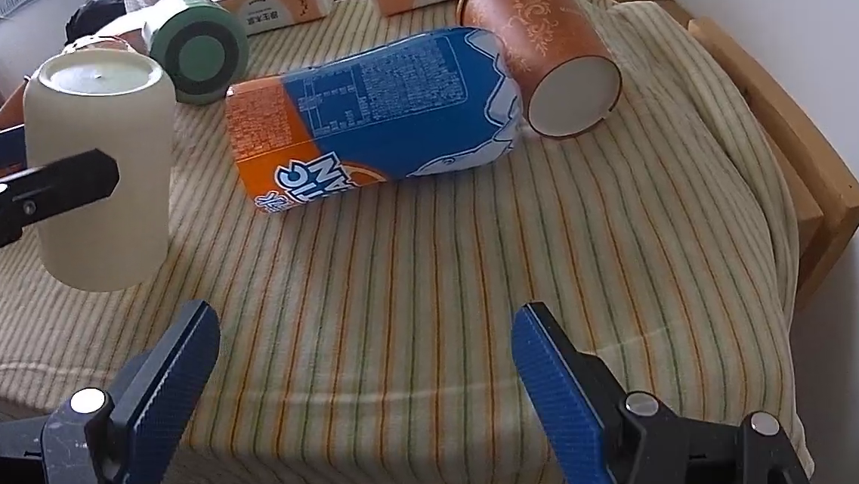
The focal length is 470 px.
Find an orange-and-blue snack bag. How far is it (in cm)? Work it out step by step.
Position in the image: (426, 103)
Opposite edges: (233, 153), (515, 83)
Size in pixels = √((515 − 233)² + (153 − 83)²) = 291 px
Physical size ≈ 12.3 cm
Depth = focal length × physical size / size in pixels = 470 × 12.3 / 291 = 19.9 cm
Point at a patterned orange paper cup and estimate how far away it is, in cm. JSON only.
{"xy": [560, 62], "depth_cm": 18.9}
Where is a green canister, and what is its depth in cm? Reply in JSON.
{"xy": [199, 41], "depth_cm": 31.3}
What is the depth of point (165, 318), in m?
0.201
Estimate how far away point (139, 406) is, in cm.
7.0
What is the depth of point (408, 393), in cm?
15.2
